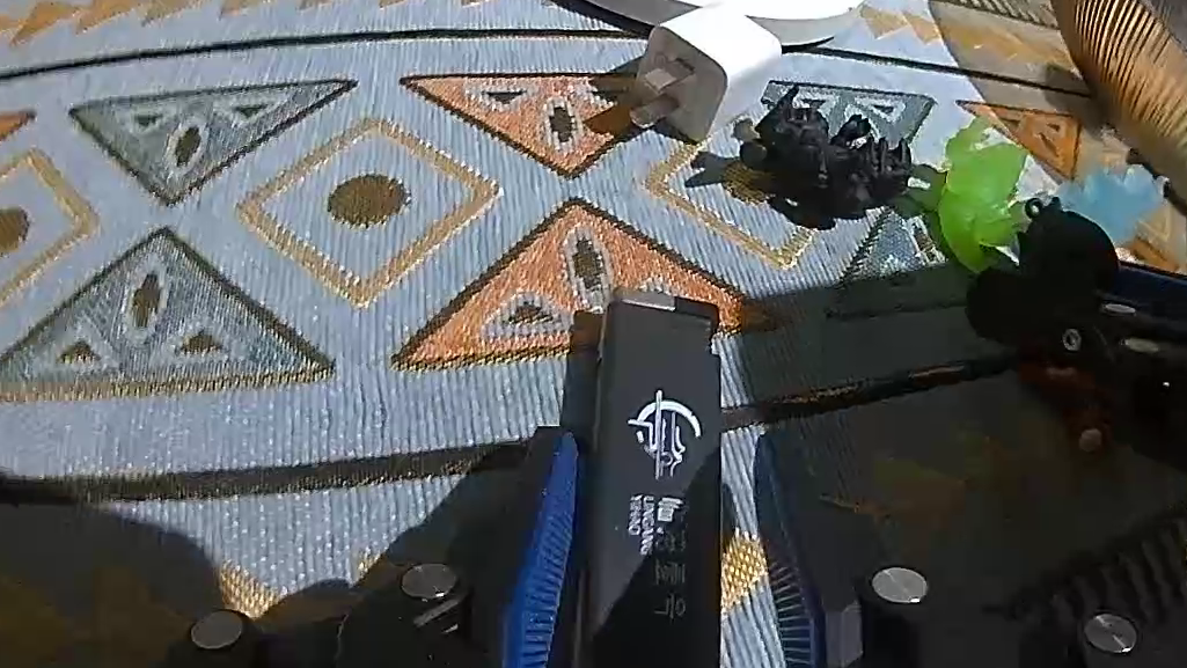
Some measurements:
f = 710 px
### Jaw opening for the white charger at (709, 59) in cm? Round it.
About 3 cm.

### How far back from the lens is the white charger at (709, 59) in cm? Round it.
About 17 cm.

